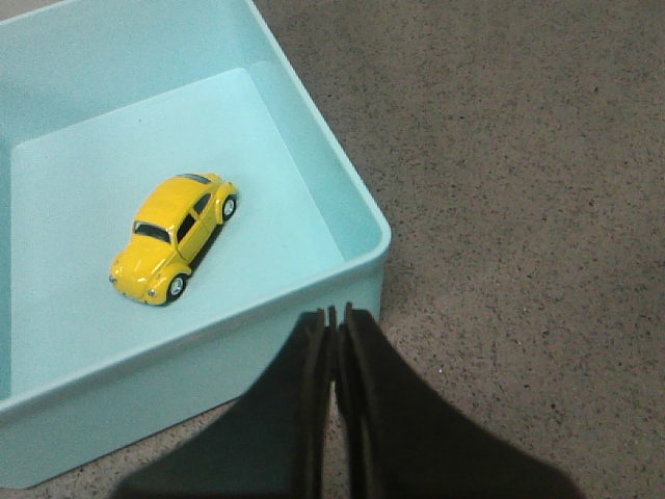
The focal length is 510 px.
Of point [486, 41] and point [633, 123], which sits deeper in the scene?
point [486, 41]

Give me the depth of point [550, 441]. Answer in centimeters. No need to be exact.
26 cm

Which is closer to the camera if you compare point [168, 466] and point [644, 406]?
point [168, 466]

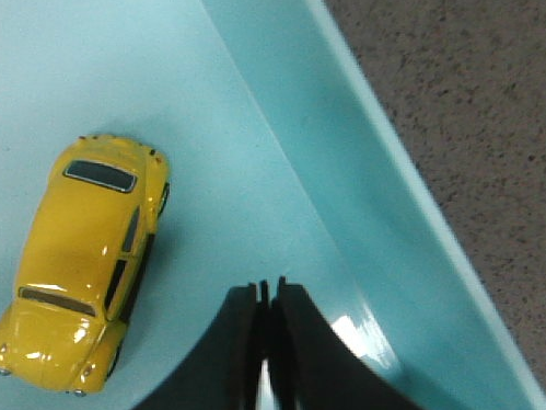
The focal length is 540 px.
Of point [215, 372] and point [13, 76], which sits deeper in the scene?
point [13, 76]

Give me the depth of point [193, 117]. Answer in centimeters. No need to be exact.
25 cm

Which is closer to the camera if you compare point [99, 407] and point [353, 150]?
point [353, 150]

